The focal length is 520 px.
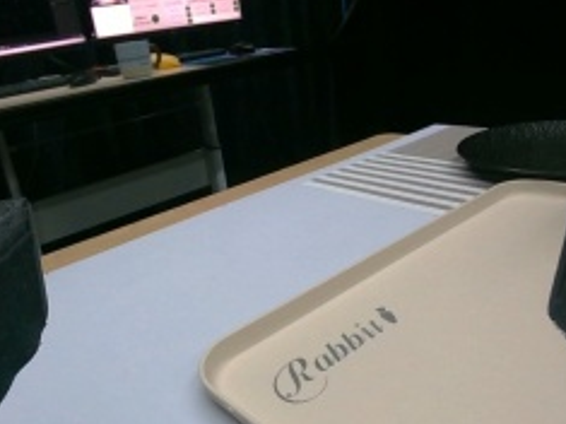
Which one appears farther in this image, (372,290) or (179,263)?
(179,263)

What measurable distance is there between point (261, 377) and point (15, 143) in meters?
1.74

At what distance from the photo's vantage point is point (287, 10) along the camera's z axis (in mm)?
2401

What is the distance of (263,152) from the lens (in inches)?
93.73

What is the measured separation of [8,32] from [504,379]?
67.64 inches

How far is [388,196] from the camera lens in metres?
0.55

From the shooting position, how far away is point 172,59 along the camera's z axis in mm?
1574

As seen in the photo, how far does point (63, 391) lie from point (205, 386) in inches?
3.76

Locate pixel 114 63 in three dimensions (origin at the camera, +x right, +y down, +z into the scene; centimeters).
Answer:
(-57.2, -50.0, 176.6)

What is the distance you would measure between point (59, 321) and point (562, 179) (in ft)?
1.52

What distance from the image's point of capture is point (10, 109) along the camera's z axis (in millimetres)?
1144

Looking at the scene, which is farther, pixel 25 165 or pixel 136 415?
pixel 25 165

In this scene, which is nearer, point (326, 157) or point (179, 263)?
point (179, 263)

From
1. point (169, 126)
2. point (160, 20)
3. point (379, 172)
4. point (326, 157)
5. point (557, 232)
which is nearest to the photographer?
point (557, 232)

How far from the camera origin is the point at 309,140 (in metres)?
2.51

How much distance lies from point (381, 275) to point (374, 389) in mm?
122

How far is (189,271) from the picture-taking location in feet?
1.44

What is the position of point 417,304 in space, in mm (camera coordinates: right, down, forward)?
(87, 60, 340)

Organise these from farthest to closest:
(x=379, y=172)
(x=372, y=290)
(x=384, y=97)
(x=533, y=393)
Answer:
(x=384, y=97), (x=379, y=172), (x=372, y=290), (x=533, y=393)

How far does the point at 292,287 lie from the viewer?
389mm

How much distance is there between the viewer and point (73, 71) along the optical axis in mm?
1651

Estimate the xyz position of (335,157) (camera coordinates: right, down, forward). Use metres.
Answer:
(0.073, -0.076, 0.745)

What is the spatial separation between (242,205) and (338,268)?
0.20 meters
